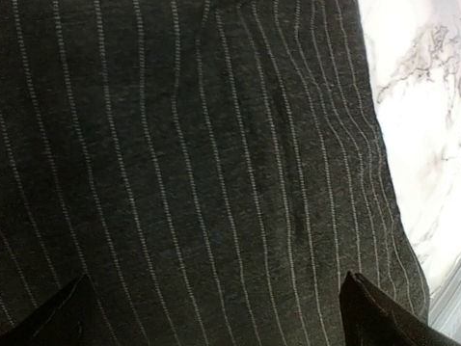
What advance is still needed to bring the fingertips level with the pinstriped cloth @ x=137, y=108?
1.4 inches

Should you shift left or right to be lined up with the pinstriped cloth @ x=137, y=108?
left

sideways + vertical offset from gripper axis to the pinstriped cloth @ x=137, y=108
left: 1.1 inches, up: 1.9 inches

